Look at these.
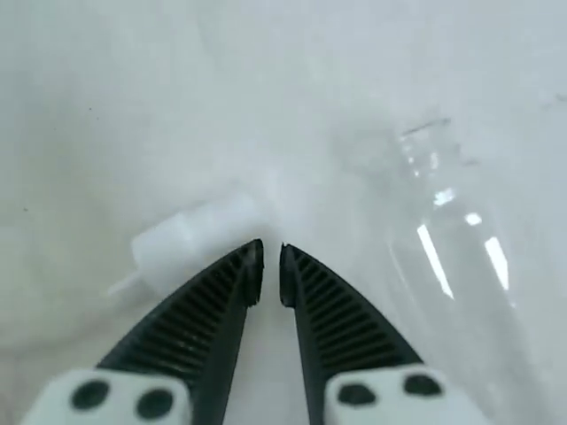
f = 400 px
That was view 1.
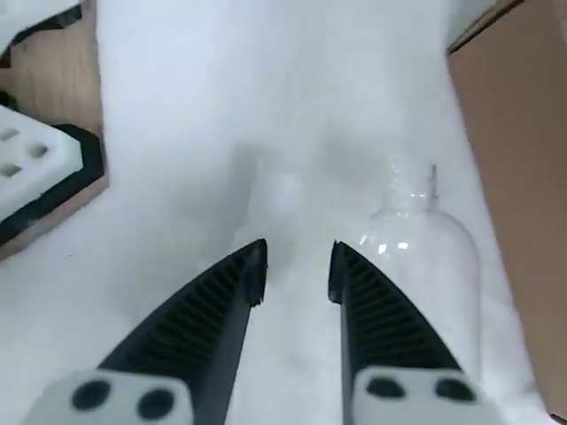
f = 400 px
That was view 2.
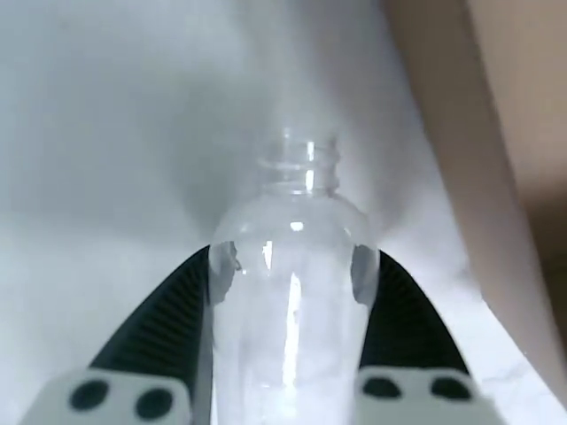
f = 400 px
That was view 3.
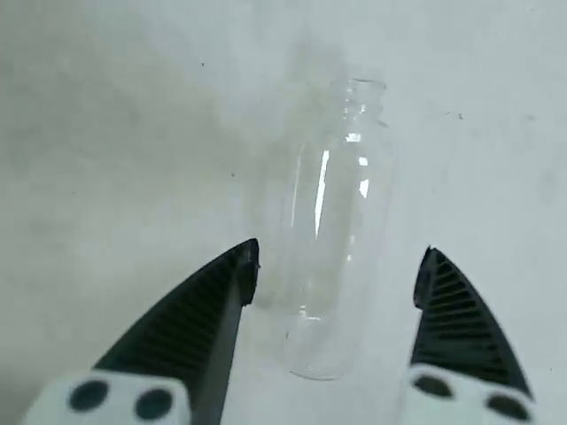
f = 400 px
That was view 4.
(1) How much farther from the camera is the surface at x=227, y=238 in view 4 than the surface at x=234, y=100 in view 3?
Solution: 6.6 cm
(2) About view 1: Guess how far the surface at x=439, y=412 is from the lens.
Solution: ~7.1 cm
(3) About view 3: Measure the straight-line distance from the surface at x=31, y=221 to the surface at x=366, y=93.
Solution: ~10.6 cm
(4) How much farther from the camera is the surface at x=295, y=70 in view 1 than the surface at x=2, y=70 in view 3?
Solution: 3.6 cm
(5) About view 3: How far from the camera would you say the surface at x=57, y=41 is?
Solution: ~10.2 cm
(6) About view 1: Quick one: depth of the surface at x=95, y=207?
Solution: ~14.7 cm
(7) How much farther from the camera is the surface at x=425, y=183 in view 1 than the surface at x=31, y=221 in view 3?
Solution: 2.2 cm
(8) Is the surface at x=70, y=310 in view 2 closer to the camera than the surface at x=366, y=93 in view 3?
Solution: No
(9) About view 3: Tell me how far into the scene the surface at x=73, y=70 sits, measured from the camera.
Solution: ~10.5 cm
